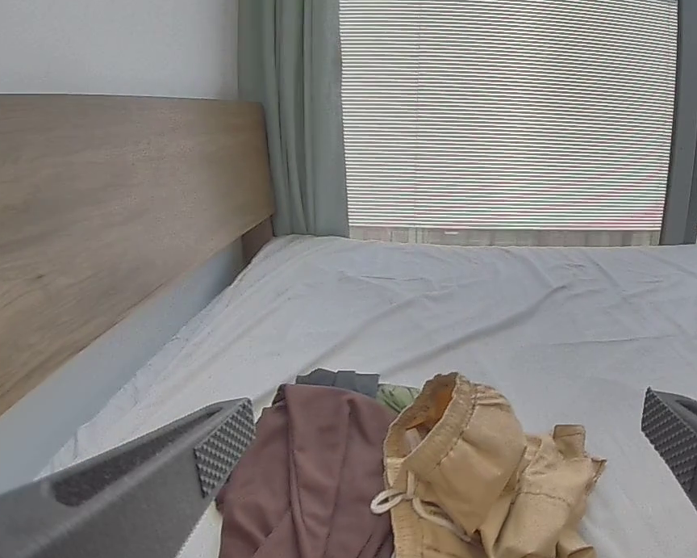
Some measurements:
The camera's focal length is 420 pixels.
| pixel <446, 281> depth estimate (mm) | 1143 |
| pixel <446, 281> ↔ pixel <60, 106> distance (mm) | 962 |
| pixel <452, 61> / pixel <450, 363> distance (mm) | 1115 |
